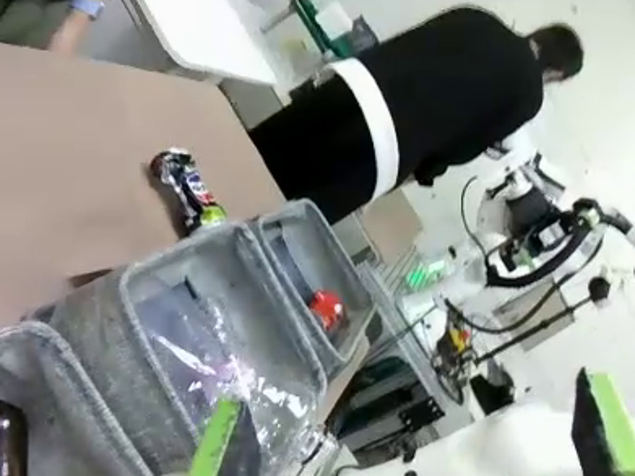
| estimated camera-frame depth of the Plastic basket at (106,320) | 0.398 metres |
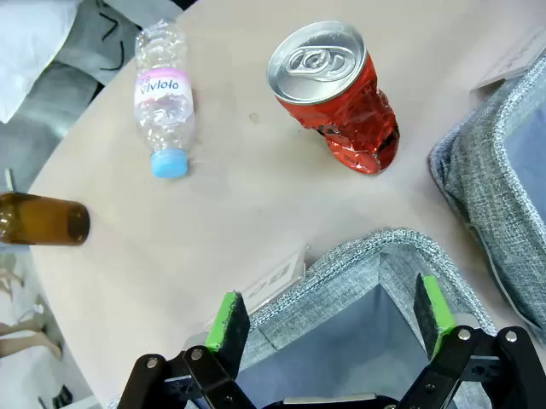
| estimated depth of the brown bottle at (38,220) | 0.249 metres |
